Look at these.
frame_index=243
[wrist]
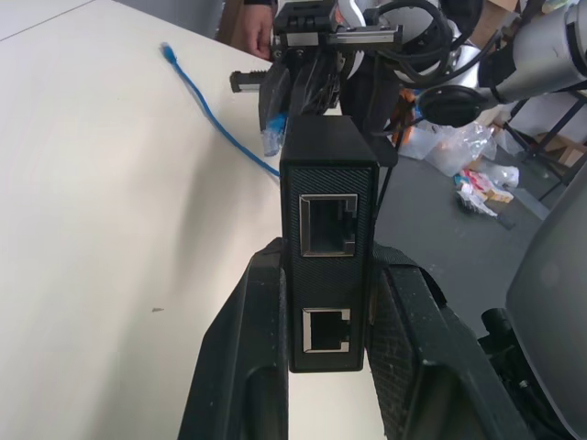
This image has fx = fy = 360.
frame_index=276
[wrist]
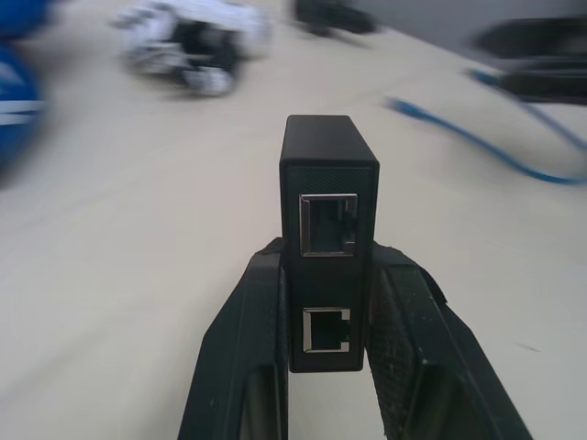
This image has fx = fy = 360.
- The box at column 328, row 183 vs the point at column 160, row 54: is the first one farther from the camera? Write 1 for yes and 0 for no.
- 0
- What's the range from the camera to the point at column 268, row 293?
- 6.9cm
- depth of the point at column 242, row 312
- 6.6cm
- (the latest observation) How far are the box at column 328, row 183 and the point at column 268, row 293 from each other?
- 2.6cm
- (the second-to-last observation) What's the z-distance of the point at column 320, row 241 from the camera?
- 8.1cm
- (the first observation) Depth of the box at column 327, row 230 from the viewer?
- 8.1cm
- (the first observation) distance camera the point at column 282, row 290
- 7.1cm
